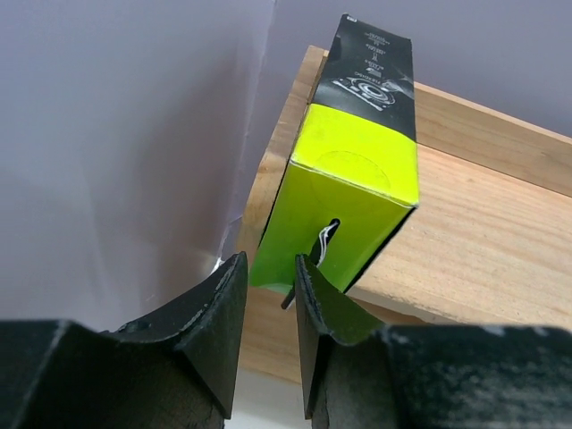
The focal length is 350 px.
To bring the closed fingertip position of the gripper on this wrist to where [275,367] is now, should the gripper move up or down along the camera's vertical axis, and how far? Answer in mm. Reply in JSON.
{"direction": "down", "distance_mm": 151}

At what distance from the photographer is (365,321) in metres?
0.078

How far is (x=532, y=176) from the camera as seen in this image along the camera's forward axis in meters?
0.353

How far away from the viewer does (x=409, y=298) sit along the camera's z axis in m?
0.233

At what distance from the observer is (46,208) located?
0.166m

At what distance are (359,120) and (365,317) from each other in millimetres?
107

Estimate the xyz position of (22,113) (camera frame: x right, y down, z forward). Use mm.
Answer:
(-100, -40, 133)

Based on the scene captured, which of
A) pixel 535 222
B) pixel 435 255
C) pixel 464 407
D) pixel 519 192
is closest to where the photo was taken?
pixel 464 407

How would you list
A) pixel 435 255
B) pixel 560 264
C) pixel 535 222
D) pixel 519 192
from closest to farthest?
pixel 435 255
pixel 560 264
pixel 535 222
pixel 519 192

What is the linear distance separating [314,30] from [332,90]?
8.73 inches

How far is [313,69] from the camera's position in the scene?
0.955ft

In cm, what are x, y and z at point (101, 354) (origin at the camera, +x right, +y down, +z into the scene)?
(-2.0, 1.5, 3.8)

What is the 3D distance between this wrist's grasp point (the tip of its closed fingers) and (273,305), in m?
0.305

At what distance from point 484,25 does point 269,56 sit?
0.210 meters

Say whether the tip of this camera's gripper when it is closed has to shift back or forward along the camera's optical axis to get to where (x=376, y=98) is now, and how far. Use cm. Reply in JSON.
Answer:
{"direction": "forward", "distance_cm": 2.9}

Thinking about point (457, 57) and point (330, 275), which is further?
point (457, 57)

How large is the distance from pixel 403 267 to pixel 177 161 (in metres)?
0.196

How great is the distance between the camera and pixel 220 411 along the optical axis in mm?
89

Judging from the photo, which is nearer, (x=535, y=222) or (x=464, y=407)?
(x=464, y=407)

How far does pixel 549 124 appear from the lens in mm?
361

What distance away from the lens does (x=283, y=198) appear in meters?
0.148

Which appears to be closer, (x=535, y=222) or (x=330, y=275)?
(x=330, y=275)

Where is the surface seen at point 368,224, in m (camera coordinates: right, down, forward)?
(0.035, 0.003, 0.146)

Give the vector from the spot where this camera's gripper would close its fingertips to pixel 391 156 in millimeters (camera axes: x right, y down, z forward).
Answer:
(51, -43, 0)

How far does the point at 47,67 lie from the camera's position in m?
0.135

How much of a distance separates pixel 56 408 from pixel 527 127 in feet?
1.291

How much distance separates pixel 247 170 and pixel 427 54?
0.905ft
